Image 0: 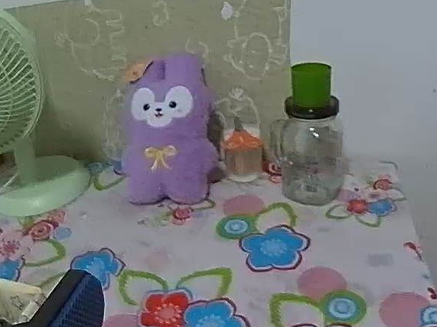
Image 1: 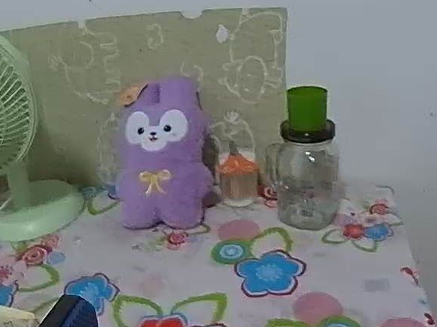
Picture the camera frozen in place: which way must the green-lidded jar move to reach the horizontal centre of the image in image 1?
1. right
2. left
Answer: 2
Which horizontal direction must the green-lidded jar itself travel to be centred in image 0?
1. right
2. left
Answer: 2
